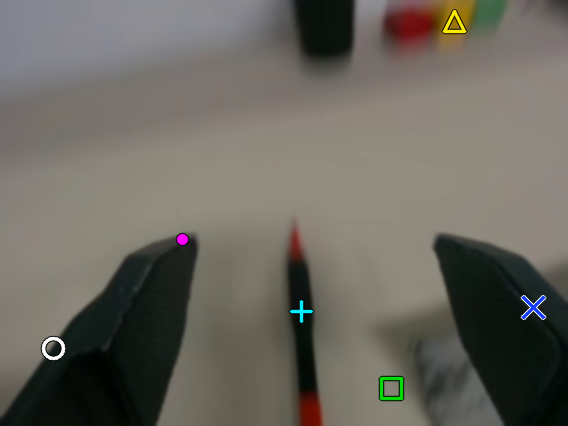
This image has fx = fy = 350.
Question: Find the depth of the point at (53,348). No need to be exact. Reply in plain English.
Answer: In camera coordinates, the point at (53,348) has a depth of 2 inches.

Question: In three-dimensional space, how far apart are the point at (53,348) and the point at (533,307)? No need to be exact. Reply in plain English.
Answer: The estimated distance from the point at (533,307) to the point at (53,348) is 3 inches.

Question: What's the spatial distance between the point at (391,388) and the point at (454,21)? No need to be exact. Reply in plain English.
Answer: The point at (391,388) and the point at (454,21) are 16 inches apart.

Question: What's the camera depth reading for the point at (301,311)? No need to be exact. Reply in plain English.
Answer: The camera sees the point at (301,311) at a depth of 8 inches.

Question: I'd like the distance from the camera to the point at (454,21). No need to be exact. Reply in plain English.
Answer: Relative to the camera, the point at (454,21) sits at a depth of 16 inches.

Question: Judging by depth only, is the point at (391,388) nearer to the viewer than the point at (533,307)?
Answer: No

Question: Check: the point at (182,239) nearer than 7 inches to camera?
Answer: Yes

